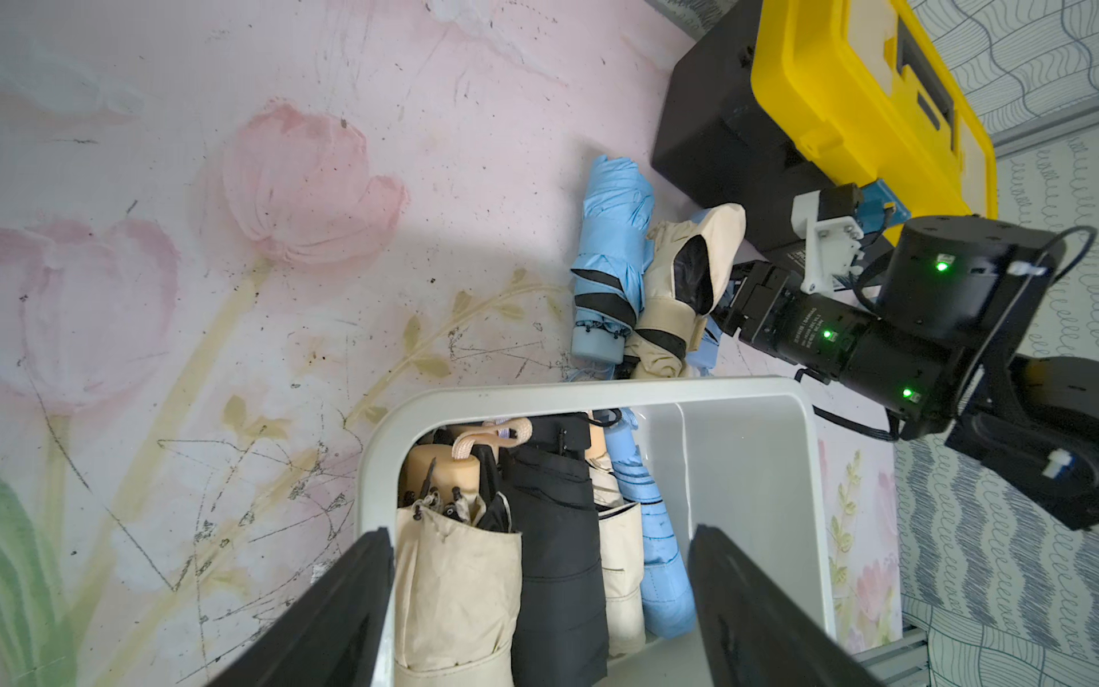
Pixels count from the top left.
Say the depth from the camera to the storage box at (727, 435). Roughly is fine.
About 32 centimetres
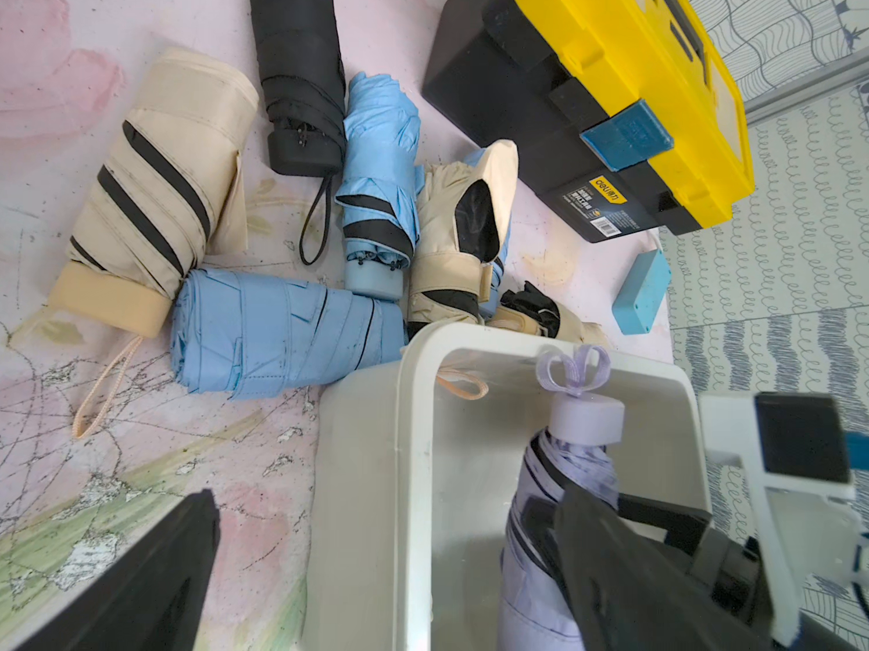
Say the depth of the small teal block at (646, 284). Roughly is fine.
About 58 centimetres
